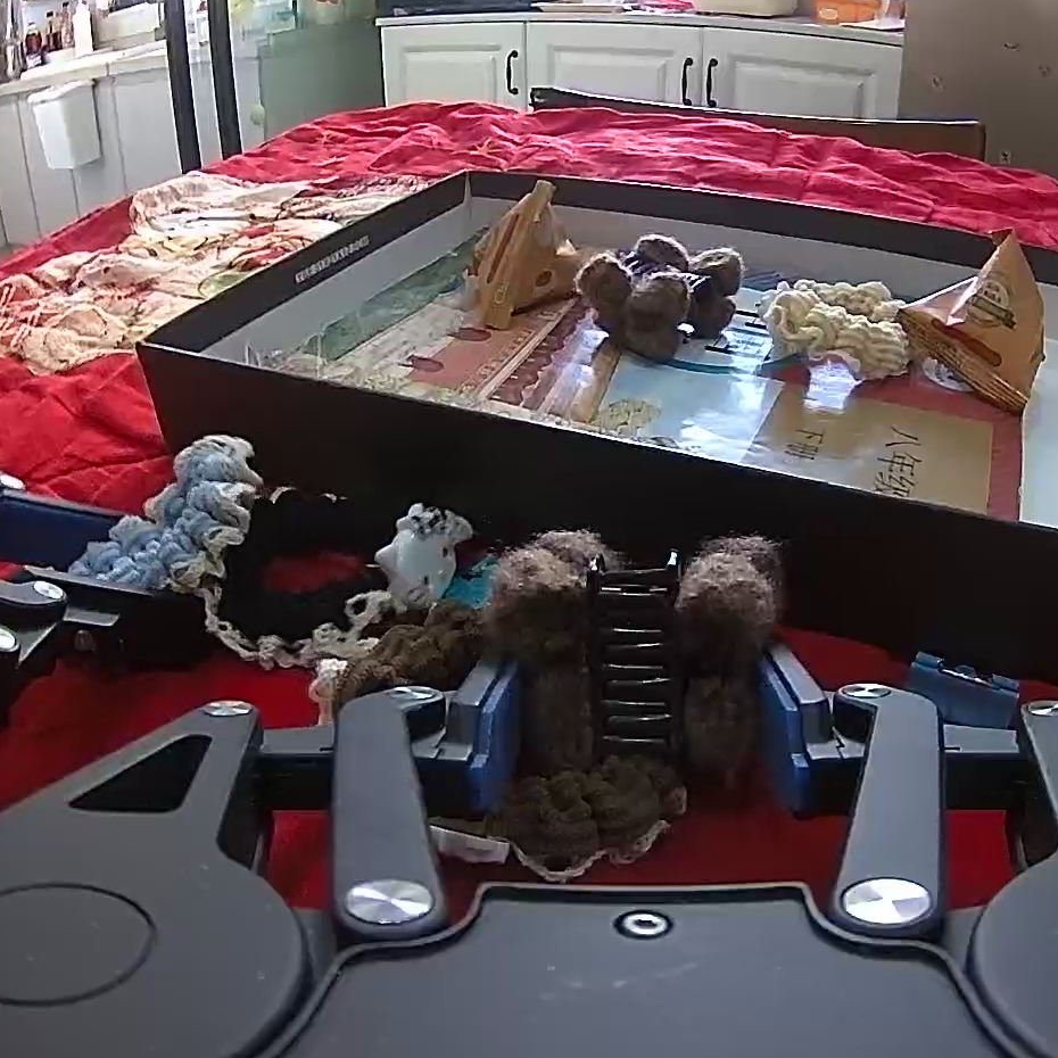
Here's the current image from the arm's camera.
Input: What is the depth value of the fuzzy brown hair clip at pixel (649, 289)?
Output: 287 mm from the camera.
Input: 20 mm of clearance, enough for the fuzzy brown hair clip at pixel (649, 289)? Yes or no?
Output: No
